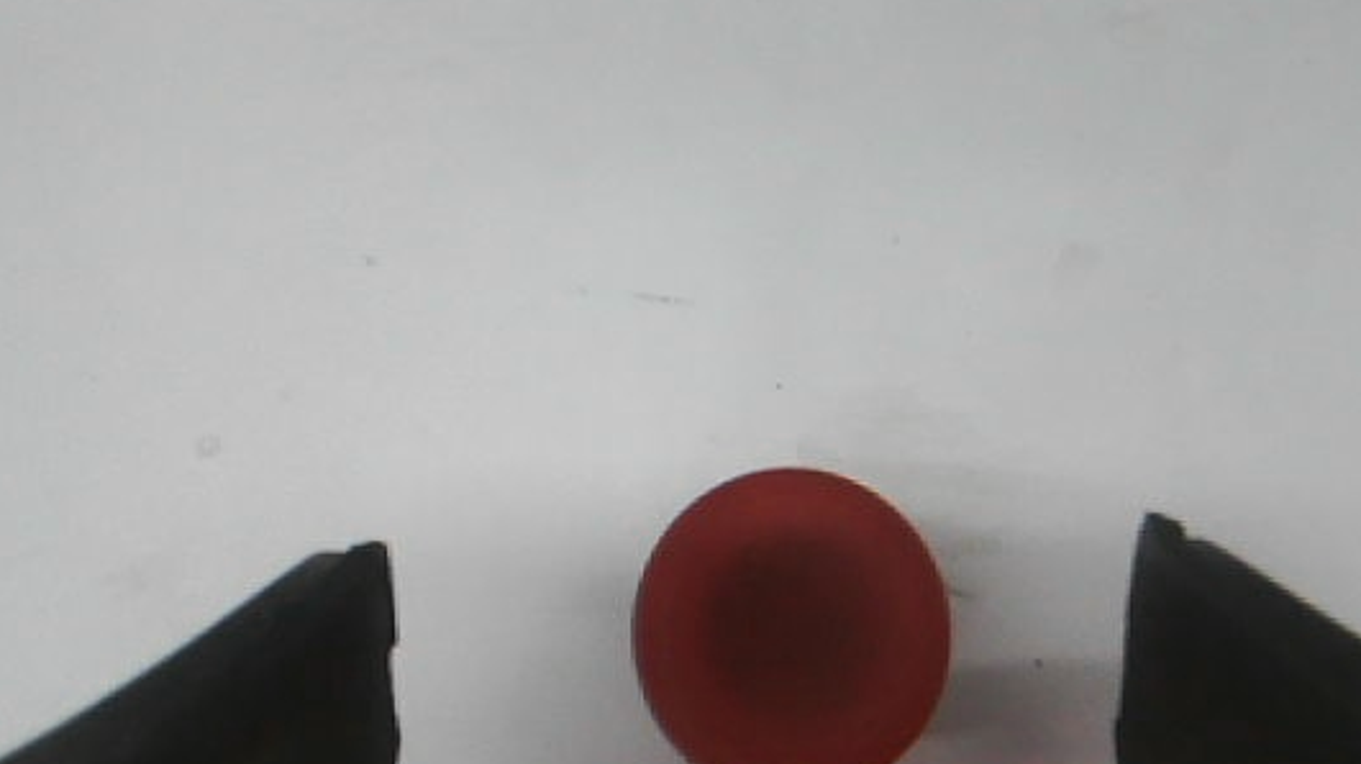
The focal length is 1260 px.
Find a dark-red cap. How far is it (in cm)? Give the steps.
Pixel: (793, 631)
Edge pixels: (634, 637), (952, 637)
Apparent span = 952 - 634 = 318 px
Actual span: about 3.7 cm
Depth = focal length * actual span / apparent span = 1260 * 3.7 / 318 = 14.7 cm
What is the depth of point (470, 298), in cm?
22.6
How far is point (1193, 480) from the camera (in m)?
0.23
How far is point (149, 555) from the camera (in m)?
0.21
